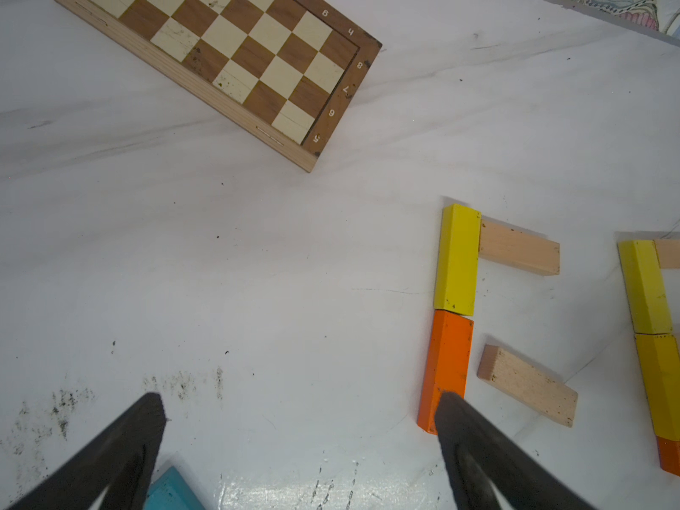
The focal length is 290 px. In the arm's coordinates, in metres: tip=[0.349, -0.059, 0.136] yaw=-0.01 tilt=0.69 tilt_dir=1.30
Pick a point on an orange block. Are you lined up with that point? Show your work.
Orange block: at (451, 338)
Spot straight below the gripper: (267, 354)
Gap right in the image ≈ 0.148 m
Gap up in the image ≈ 0.007 m
Image right, in the arm's axes = (cos(yaw), sin(yaw)) = (cos(-0.01), sin(-0.01)) = (1.000, -0.010)
Image up, in the arm's axes = (-sin(yaw), cos(yaw)) = (0.010, 1.000)
Move = gap right × image right + gap up × image up = 0.148 × (1.000, -0.010) + 0.007 × (0.010, 1.000) = (0.148, 0.006) m
Target = tip + move = (0.349, -0.059) + (0.148, 0.006) = (0.497, -0.053) m
Distance to move = √(0.148² + 0.006²) = 0.148 m
Lined up (within 0.02 m)? 0.148 ≥ 0.02, so no
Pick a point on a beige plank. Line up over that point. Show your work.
Beige plank: at (505, 370)
Spot straight below the gripper: (267, 354)
Gap right in the image ≈ 0.197 m
Gap up in the image ≈ -0.018 m
Image right, in the arm's axes = (cos(yaw), sin(yaw)) = (cos(-0.01), sin(-0.01)) = (1.000, -0.010)
Image up, in the arm's axes = (-sin(yaw), cos(yaw)) = (0.010, 1.000)
Move = gap right × image right + gap up × image up = 0.197 × (1.000, -0.010) + (-0.018) × (0.010, 1.000) = (0.197, -0.020) m
Target = tip + move = (0.349, -0.059) + (0.197, -0.020) = (0.546, -0.079) m
Distance to move = √(0.197² + (-0.020)²) = 0.198 m
Lined up before moving (within 0.02 m)? 0.198 ≥ 0.02, so no
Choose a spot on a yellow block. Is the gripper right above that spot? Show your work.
Yellow block: at (456, 277)
Spot straight below the gripper: (267, 354)
Gap right in the image ≈ 0.157 m
Gap up in the image ≈ 0.055 m
Image right, in the arm's axes = (cos(yaw), sin(yaw)) = (cos(-0.01), sin(-0.01)) = (1.000, -0.010)
Image up, in the arm's axes = (-sin(yaw), cos(yaw)) = (0.010, 1.000)
Move = gap right × image right + gap up × image up = 0.157 × (1.000, -0.010) + 0.055 × (0.010, 1.000) = (0.158, 0.053) m
Target = tip + move = (0.349, -0.059) + (0.158, 0.053) = (0.507, -0.006) m
Distance to move = √(0.158² + 0.053²) = 0.167 m
Lined up (within 0.02 m)? 0.167 ≥ 0.02, so no
